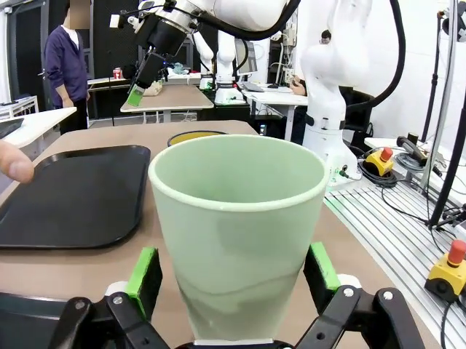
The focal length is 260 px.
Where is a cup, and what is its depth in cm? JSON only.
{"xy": [237, 218], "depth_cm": 8.3}
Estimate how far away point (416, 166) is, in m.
0.797
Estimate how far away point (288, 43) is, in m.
3.941
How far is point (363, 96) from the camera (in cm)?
234.4
